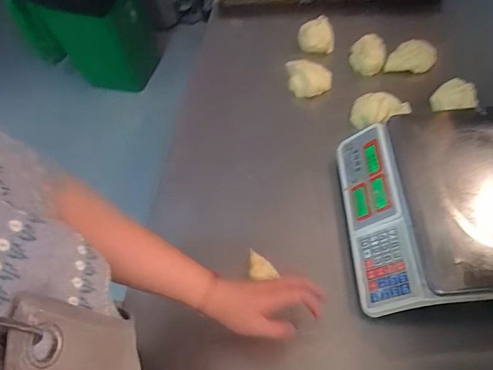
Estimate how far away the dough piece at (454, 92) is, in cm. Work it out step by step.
Edges: (429, 97), (477, 92)
Real size ≈ 10.5 cm
Apparent size = √((477 − 429)² + (97 − 92)²) = 48 px
Focal length ≈ 380 px
Distance from the camera = focal length × real size / apparent size = 380 × 10.5 / 48 = 83.1 cm
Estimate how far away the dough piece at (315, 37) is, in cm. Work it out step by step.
Edges: (319, 15), (319, 55)
Real size ≈ 11.6 cm
Apparent size = 55 − 15 = 40 px
Distance from the camera = focal length × real size / apparent size = 380 × 11.6 / 40 = 110.2 cm
